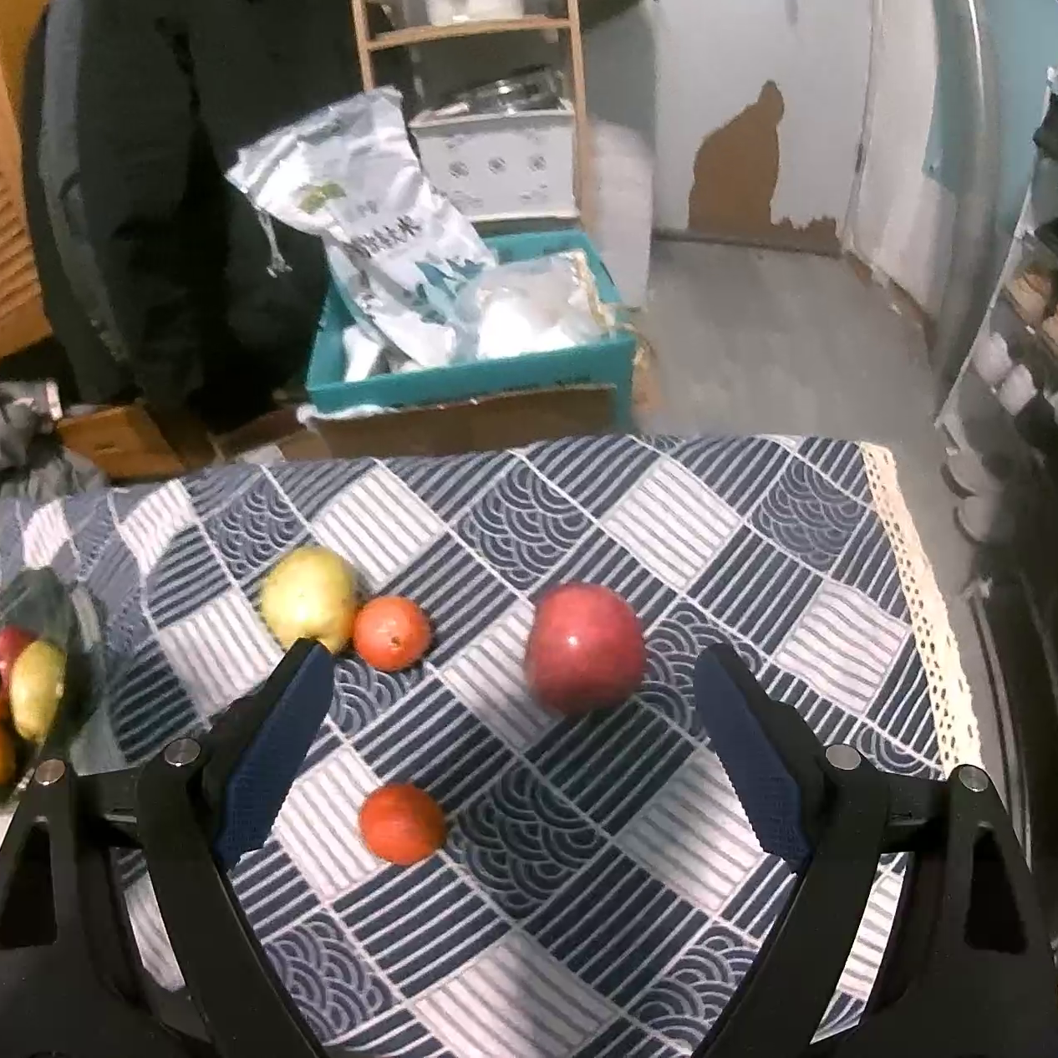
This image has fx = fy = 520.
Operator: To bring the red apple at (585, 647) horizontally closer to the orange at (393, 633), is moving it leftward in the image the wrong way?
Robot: no
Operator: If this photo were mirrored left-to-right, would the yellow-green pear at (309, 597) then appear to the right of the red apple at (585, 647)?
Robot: yes
